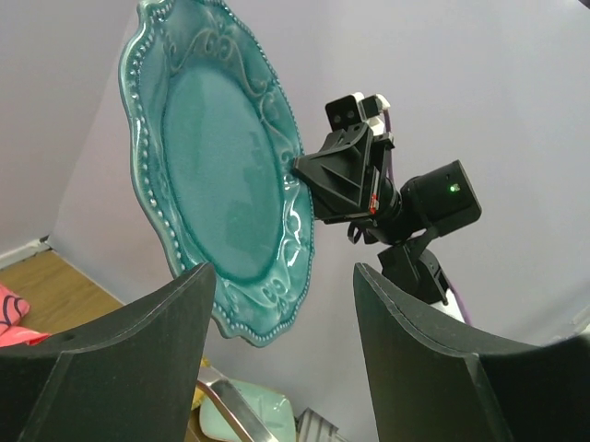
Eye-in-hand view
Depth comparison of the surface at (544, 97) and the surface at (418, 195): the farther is the surface at (544, 97).
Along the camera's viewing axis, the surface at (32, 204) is 74.1cm out.
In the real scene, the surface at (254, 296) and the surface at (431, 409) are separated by 15.7cm, point to point.
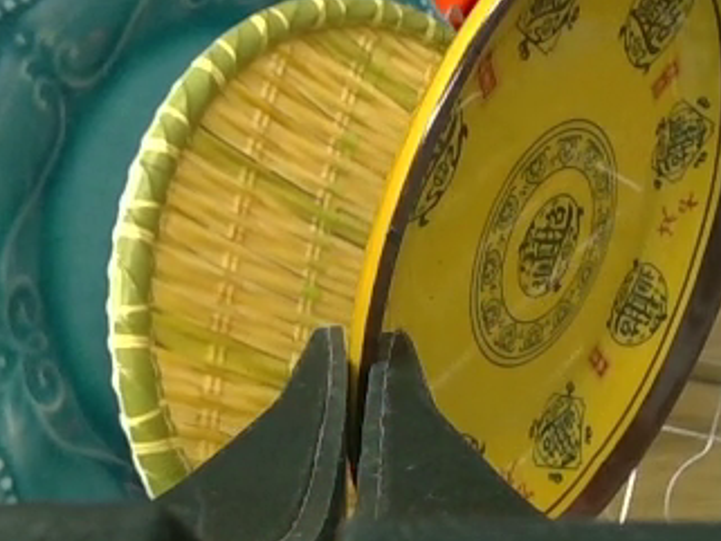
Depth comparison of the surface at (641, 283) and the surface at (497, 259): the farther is the surface at (641, 283).
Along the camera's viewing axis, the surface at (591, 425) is 22.6cm out.
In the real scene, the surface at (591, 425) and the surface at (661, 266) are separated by 4.6cm, point to point.
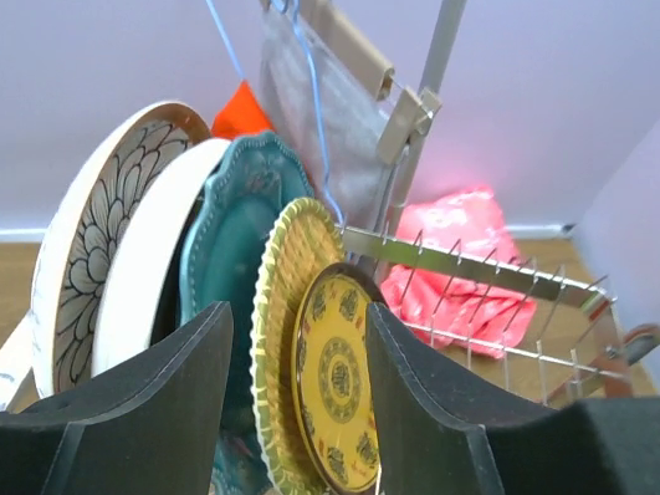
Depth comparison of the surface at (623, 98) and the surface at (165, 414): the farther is the surface at (623, 98).
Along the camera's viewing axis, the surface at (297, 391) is 26.0cm out.
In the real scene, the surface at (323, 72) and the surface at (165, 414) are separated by 36.9cm, point to point.
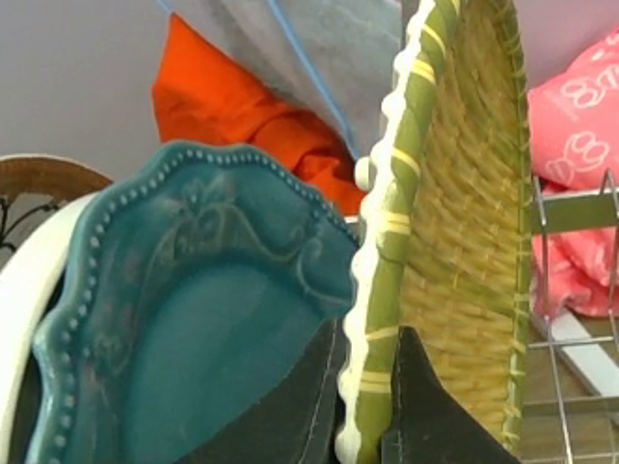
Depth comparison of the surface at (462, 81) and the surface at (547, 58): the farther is the surface at (547, 58).
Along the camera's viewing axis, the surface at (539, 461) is 59.5cm out.
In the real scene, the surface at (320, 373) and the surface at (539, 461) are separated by 54.6cm, point to point.
